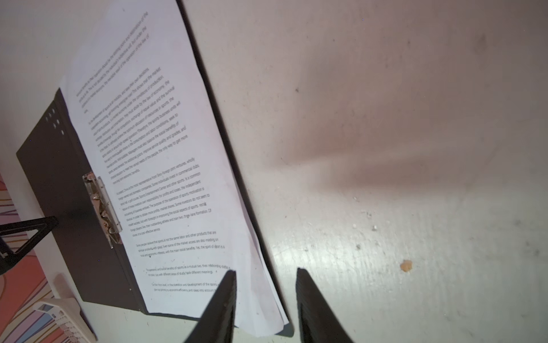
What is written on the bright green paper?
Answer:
The paper is white, not green.
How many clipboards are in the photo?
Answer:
There is one clipboard.
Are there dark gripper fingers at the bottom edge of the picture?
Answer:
Yes, two dark fingers poke in at the bottom edge.
Could you estimate how far the spot at [153, 148] is from the camera in m? Roughly is fine.
Answer:
0.19
Measure the metal clip at [101, 207] to the spot at [153, 148], straight line. [m] Roughly is fine.
Answer:
0.15
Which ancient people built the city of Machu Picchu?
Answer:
The Inca built Machu Picchu in the 15th century.
